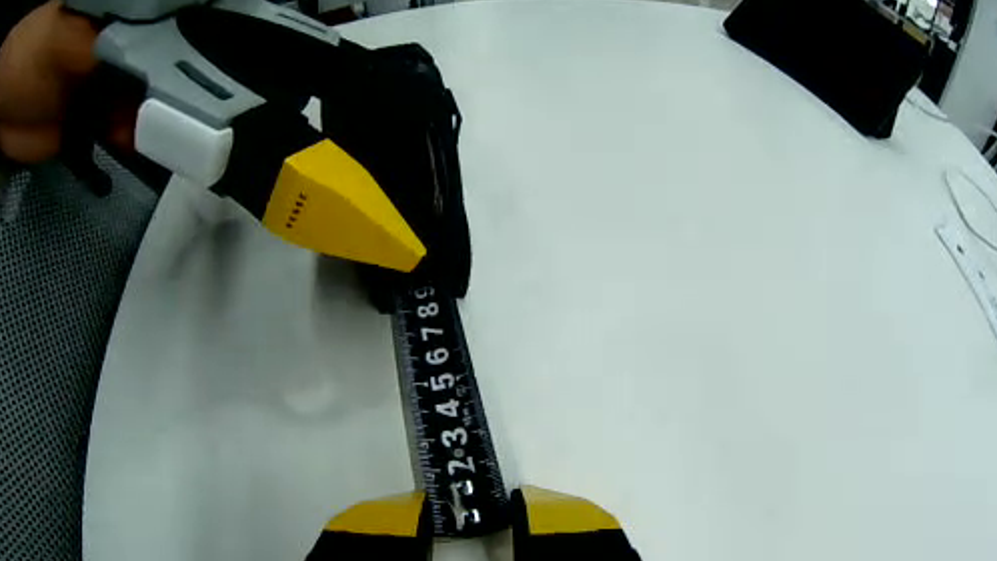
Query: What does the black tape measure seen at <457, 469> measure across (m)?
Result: Around 0.024 meters across.
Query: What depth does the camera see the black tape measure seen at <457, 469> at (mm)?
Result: Close to 116 millimeters.
